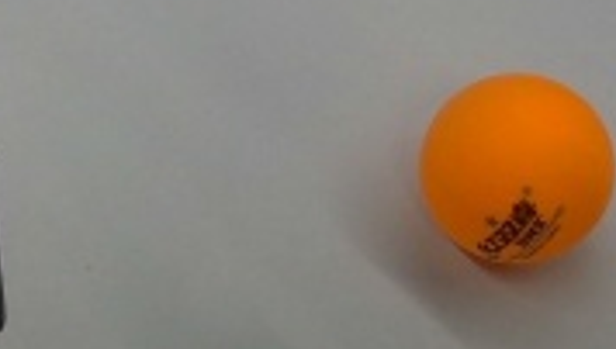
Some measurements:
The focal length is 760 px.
Is the orange ball at pixel <517, 171> less than 20 cm away from where the picture was taken? (Y/N)
Y
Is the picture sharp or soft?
Slightly soft and blurry
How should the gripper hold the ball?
Gently, so it doesn't get crushed or roll away
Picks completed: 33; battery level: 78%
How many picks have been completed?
33 picks have been completed.
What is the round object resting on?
The ball is resting on a plain grey surface.
